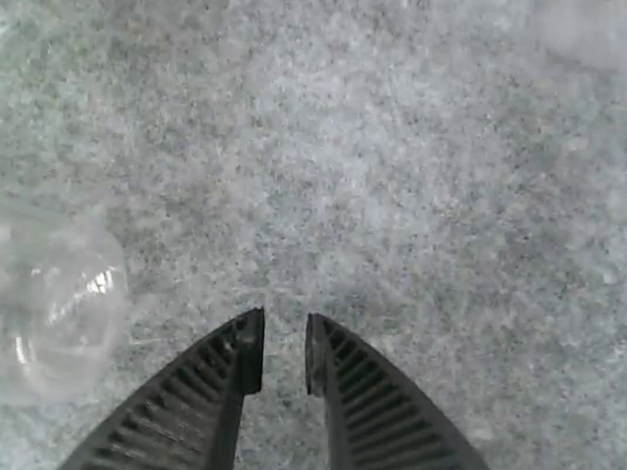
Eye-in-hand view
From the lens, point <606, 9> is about 17 centimeters away.
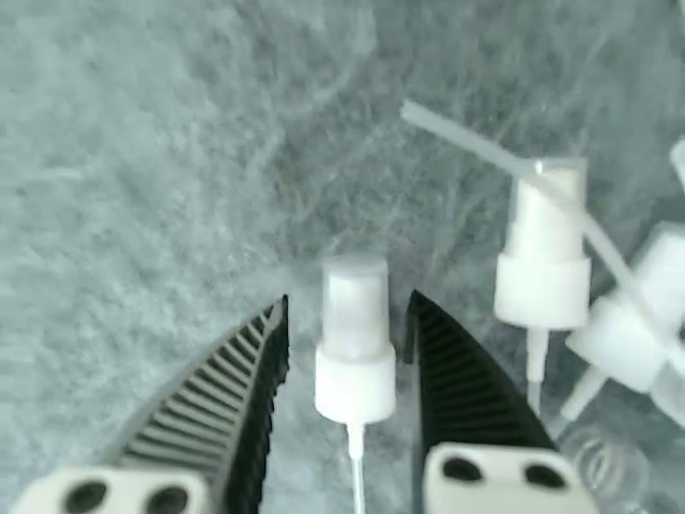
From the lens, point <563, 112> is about 12 centimeters away.
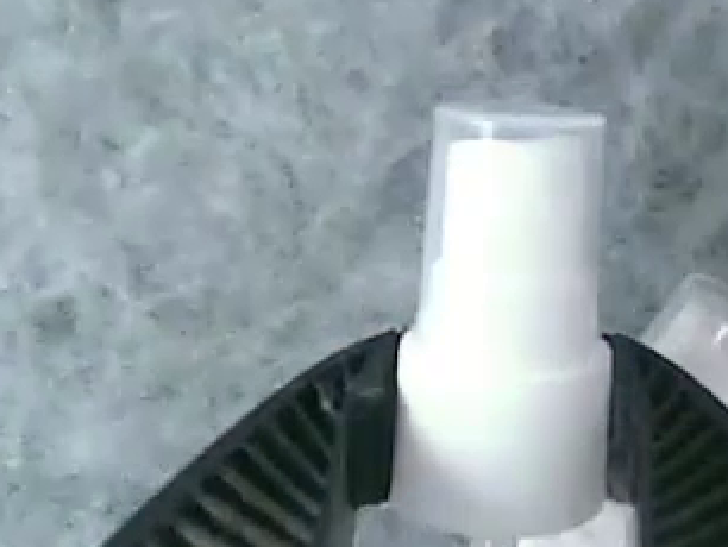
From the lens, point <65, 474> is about 18 centimeters away.
